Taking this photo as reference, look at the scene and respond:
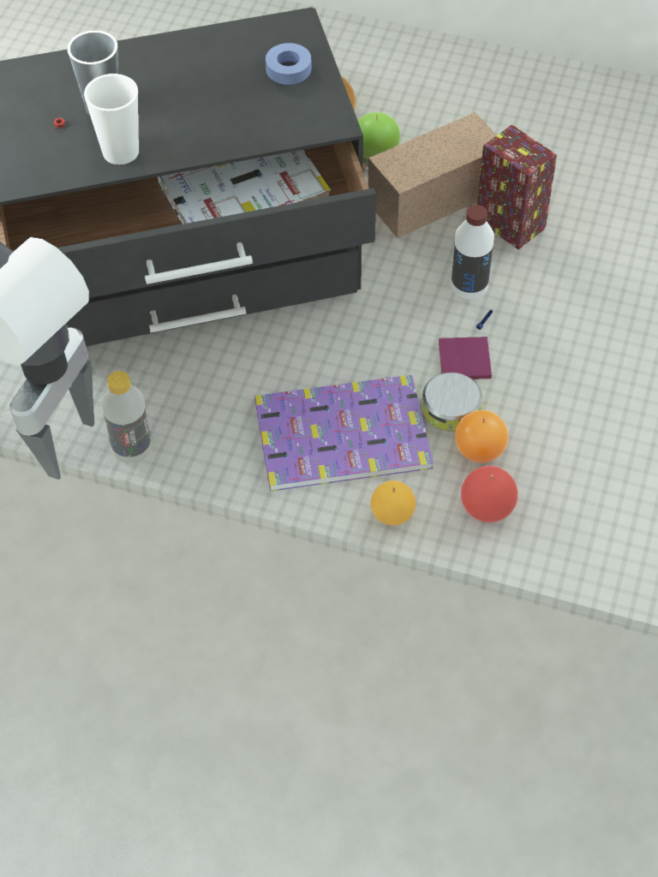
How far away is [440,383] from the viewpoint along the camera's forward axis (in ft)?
7.126

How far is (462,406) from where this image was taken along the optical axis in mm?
2148

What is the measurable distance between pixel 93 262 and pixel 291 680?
3.083 feet

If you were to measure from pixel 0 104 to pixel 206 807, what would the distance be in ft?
3.804

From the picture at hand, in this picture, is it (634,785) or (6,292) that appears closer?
(6,292)

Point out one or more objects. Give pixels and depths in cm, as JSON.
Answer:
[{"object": "box", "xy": [429, 175], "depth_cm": 231.9}]

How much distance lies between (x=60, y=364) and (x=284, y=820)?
992 millimetres

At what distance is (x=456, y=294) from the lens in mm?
2312

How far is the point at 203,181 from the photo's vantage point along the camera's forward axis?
212.3cm

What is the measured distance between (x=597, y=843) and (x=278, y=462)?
86.1 cm

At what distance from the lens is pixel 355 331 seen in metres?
2.273

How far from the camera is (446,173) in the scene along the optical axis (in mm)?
2323

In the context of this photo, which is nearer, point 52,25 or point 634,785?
point 634,785

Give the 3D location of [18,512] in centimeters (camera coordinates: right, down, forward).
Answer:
(-57.4, 13.7, 282.1)

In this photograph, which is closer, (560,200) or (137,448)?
(137,448)

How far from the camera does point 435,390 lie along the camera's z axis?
216.5 cm

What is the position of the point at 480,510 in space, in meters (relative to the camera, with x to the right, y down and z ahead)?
(0.202, 0.095, 2.034)

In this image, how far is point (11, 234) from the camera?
6.881ft
